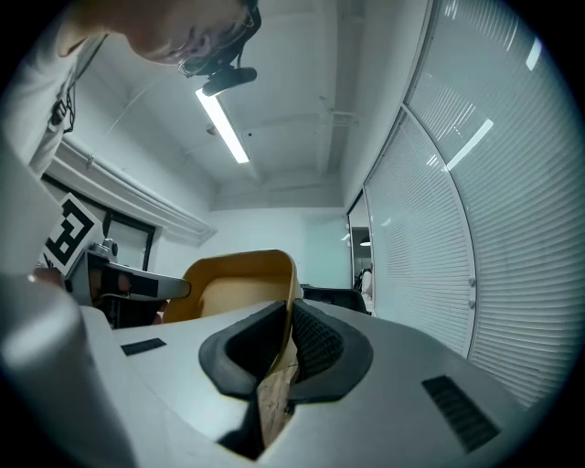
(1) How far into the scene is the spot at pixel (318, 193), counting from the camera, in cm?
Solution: It's about 280.5 cm away.
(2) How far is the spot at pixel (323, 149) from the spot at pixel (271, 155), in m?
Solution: Close to 1.025 m.
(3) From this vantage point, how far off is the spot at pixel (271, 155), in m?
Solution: I'd say 2.604 m.
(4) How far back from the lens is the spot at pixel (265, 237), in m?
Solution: About 2.634 m from the camera.
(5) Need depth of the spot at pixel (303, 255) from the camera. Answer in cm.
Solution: About 241.3 cm.
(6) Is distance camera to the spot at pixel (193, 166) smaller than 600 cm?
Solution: Yes
